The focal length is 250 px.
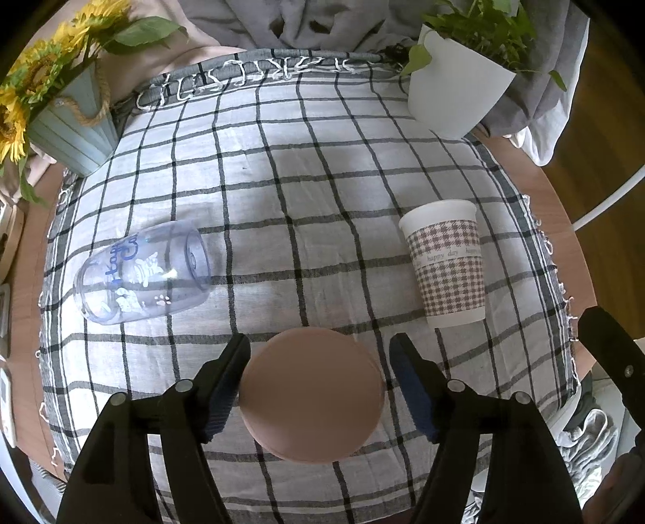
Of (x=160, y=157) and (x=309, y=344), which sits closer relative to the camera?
(x=309, y=344)

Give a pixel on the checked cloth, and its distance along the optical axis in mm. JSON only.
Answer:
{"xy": [306, 194], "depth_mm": 238}

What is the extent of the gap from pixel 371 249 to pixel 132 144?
37.9 centimetres

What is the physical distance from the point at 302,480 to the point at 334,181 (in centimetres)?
28.5

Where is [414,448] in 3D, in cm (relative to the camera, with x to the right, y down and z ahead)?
(8.3, 15.3, 16.6)

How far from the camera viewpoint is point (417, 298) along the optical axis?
8.33 inches

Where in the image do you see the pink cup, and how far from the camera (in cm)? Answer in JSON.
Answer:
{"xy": [313, 393], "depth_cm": 8.5}

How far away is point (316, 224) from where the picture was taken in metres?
0.228

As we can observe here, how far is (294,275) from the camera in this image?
8.28 inches

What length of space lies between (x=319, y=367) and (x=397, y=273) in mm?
151

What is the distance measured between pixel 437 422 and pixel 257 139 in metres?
0.310

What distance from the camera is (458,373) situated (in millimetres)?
190

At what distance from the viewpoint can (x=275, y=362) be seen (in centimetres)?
8.9

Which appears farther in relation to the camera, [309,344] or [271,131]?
[271,131]

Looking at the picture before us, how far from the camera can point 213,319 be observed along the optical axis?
0.633 feet

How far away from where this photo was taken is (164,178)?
0.237 metres

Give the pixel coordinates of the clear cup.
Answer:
(143, 272)

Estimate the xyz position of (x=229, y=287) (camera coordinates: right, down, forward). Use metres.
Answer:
(-0.077, 0.012, 0.203)

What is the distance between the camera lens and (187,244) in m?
0.156

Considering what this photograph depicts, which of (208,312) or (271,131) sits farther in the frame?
(271,131)
